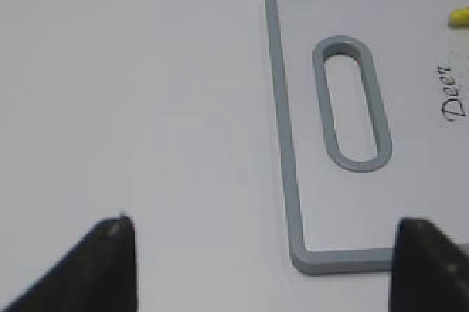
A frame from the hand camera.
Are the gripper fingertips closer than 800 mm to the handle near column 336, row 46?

yes

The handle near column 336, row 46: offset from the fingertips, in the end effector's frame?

right by 55 mm, down by 67 mm, forward by 351 mm

